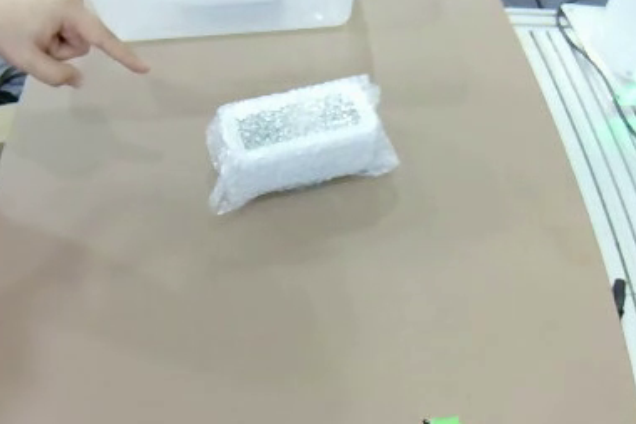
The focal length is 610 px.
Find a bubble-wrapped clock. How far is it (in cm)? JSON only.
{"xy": [298, 141], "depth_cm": 51.8}
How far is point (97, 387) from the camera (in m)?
0.483
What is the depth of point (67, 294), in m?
0.531
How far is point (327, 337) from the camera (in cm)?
48.4
